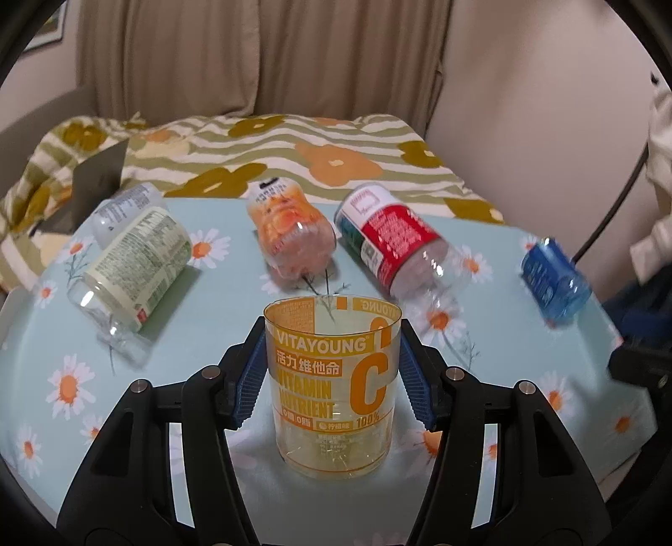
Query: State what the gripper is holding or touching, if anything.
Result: A clear cup with yellow-orange print
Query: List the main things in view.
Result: A clear cup with yellow print, several plastic bottles lying on a table with a daisy-patterned cover, a bed with a striped floral bedspread, a laptop, curtains and part of a person are in view.
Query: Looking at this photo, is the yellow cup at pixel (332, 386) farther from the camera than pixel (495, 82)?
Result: No
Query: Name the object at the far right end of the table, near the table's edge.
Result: A blue plastic bottle
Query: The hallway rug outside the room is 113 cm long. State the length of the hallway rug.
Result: 113 cm
